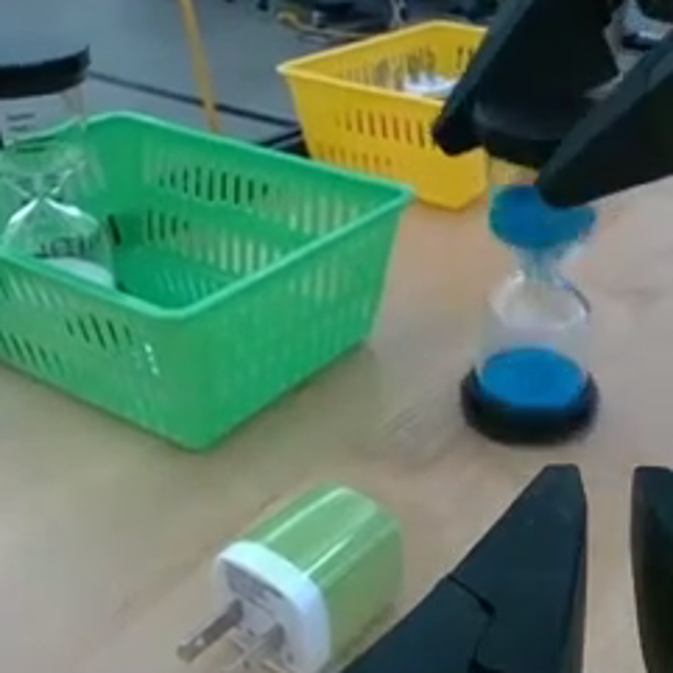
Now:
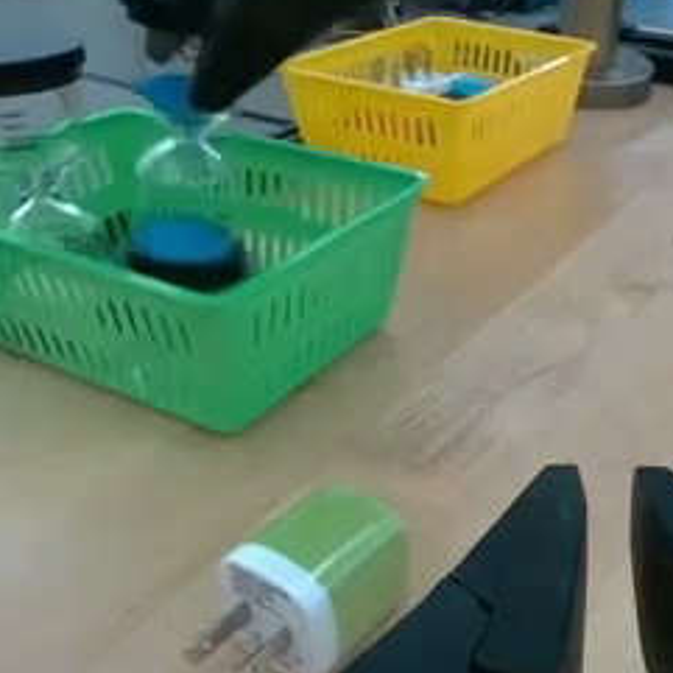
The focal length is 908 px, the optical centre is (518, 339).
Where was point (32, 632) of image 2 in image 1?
[27, 627]
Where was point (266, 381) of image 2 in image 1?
[264, 381]
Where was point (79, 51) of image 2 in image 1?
[83, 55]
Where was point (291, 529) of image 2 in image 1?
[284, 528]
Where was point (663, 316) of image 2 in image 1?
[660, 322]
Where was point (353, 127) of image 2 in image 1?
[355, 129]
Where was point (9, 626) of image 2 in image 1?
[5, 621]
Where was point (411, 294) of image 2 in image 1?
[411, 297]
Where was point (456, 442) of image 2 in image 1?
[452, 444]
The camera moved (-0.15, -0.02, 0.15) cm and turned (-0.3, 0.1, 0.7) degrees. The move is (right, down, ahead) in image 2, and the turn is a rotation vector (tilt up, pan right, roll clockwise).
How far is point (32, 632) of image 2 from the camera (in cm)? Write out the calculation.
In image 1: (27, 627)
Lens distortion: small
With the camera's turn undone = (27, 627) rotated by (0.3, -0.1, -0.7) degrees = (29, 628)
Shift in y = 628 − 632 = -4 px, too small to triangulate
Estimated depth ≈ 21.0 cm
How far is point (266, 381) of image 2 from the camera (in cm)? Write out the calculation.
In image 1: (264, 381)
Lens distortion: small
With the camera's turn undone = (264, 381) rotated by (0.3, -0.1, -0.7) degrees = (263, 379)
Shift in x = 263 − 266 = -3 px, too small to triangulate
Estimated depth ≈ 28.0 cm
